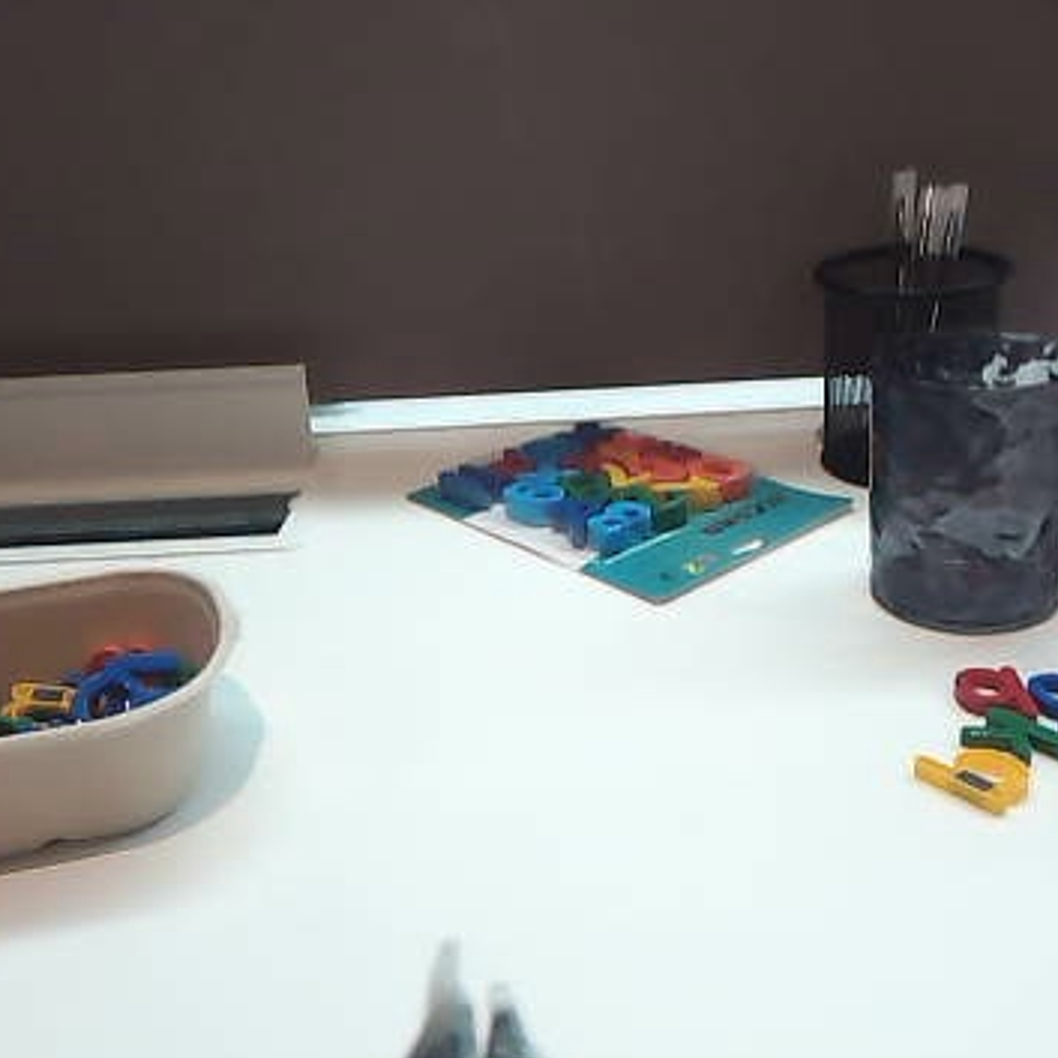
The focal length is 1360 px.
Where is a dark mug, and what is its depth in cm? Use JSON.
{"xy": [975, 409], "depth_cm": 47.0}
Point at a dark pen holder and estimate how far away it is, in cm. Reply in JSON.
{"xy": [879, 292], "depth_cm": 61.1}
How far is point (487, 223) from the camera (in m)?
0.697
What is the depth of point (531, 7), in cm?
65.4
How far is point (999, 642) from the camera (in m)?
0.497
